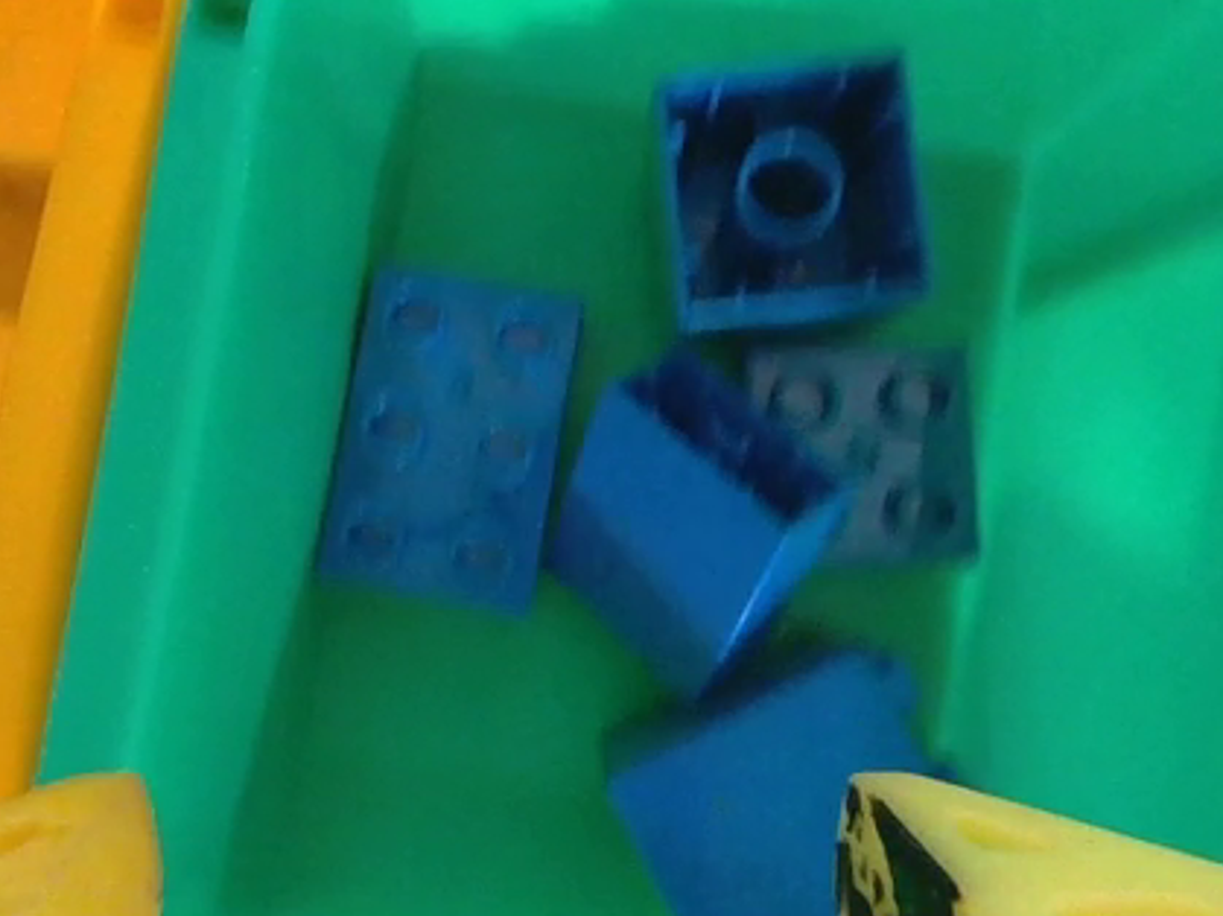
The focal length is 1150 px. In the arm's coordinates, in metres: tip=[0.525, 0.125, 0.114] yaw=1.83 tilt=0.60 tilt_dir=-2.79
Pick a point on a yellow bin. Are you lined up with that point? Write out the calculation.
Yellow bin: pixel (97, 284)
Going straight down, the gripper lands at: (531, 700)
Error right in the picture ≈ -0.041 m
Error up in the picture ≈ 0.050 m
Picture right, in the arm's axes = (cos(yaw), sin(yaw)) = (cos(1.83), sin(1.83)) = (-0.256, 0.967)
Picture up, in the arm's axes = (-sin(yaw), cos(yaw)) = (-0.967, -0.256)
Move = error right · picture right + error up · picture up = -0.041 · (-0.256, 0.967) + 0.050 · (-0.967, -0.256) = (-0.038, -0.052) m
Goal = tip + move = (0.525, 0.125) + (-0.038, -0.052) = (0.487, 0.073) m
Length of the move = √((-0.038)² + (-0.052)²) = 0.064 m
Lined up (within 0.02 m)? 0.064 ≥ 0.02, so no
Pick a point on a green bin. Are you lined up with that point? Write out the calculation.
Green bin: pixel (261, 284)
Going straight down, the gripper lands at: (531, 700)
Error right in the picture ≈ -0.026 m
Error up in the picture ≈ 0.051 m
Picture right, in the arm's axes = (cos(yaw), sin(yaw)) = (cos(1.83), sin(1.83)) = (-0.256, 0.967)
Picture up, in the arm's axes = (-sin(yaw), cos(yaw)) = (-0.967, -0.256)
Move = error right · picture right + error up · picture up = -0.026 · (-0.256, 0.967) + 0.051 · (-0.967, -0.256) = (-0.043, -0.038) m
Goal = tip + move = (0.525, 0.125) + (-0.043, -0.038) = (0.482, 0.087) m
Length of the move = √((-0.043)² + (-0.038)²) = 0.057 m
Lined up (within 0.02 m)? 0.057 ≥ 0.02, so no
